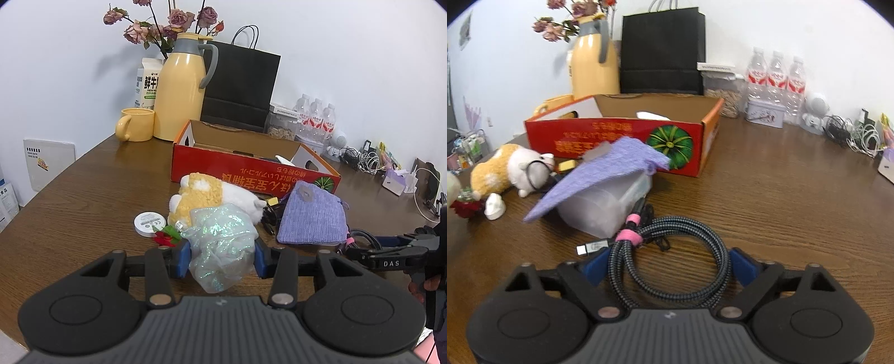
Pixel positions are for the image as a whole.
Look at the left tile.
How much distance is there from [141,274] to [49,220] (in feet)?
0.740

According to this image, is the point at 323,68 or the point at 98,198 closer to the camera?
the point at 98,198

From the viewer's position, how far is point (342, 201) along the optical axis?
0.448m

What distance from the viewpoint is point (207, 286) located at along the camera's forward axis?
0.430 feet

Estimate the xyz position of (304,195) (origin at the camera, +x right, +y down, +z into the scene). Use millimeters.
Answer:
(131, 13, 316)

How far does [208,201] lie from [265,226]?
10.4 cm

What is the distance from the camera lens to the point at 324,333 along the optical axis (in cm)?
4.1

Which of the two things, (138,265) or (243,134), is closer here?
(138,265)

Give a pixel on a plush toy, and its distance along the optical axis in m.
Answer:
(206, 198), 0.247 m

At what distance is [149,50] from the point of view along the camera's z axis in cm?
64.3

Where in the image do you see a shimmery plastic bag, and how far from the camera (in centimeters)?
(221, 247), 12.7 centimeters

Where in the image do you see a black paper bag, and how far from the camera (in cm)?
[240,89], 63.8 cm

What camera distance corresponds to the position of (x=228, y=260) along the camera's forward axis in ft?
0.406

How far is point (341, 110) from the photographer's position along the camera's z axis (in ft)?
2.532

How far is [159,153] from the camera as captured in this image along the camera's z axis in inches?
18.46

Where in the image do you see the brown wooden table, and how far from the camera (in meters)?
(84, 196), 0.273 meters

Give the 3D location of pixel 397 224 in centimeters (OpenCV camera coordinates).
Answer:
(46.0, 9.9, 40.0)

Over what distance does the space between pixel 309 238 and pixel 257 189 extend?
146 mm

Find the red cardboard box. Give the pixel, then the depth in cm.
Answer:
(252, 175), 36.0 cm

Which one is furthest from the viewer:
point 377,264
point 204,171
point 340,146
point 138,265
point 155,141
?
point 340,146

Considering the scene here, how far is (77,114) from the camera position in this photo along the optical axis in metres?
0.735

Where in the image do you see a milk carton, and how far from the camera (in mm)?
[146,84], 553 mm

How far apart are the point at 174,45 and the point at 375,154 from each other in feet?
3.066
